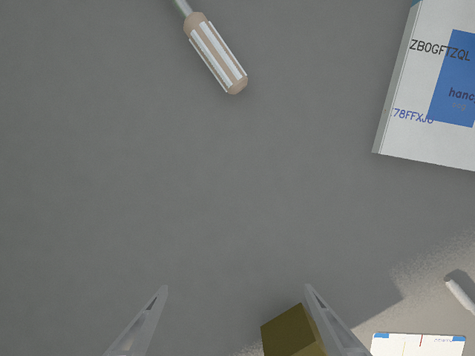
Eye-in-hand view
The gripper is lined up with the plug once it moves 19 centimetres right and 3 centimetres down.
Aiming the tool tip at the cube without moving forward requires 4 centimetres right and 5 centimetres down.
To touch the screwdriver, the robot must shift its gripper 2 centimetres left, 16 centimetres up and 3 centimetres forward.
